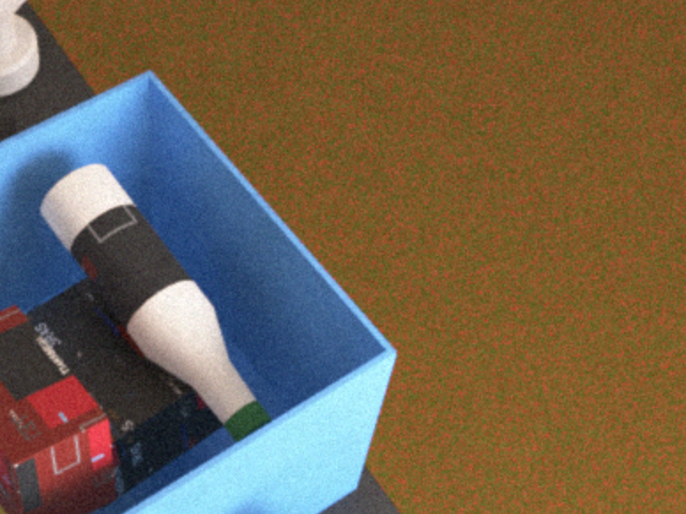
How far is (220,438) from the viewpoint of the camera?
1055mm

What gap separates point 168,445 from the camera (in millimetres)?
955

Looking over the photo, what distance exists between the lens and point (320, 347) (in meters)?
0.96

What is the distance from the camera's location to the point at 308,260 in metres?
0.90

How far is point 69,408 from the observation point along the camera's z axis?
80.5 cm

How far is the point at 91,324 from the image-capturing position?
964mm

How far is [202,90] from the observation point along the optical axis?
2367mm

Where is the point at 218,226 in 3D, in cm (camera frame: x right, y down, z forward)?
(-9.8, -2.4, 101.1)

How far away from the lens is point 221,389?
89.5 cm

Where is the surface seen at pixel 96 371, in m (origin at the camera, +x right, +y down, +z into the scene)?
(-0.181, 0.084, 0.936)

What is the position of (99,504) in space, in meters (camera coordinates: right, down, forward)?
(-0.162, 0.165, 0.846)

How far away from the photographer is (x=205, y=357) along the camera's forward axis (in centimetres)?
89.9
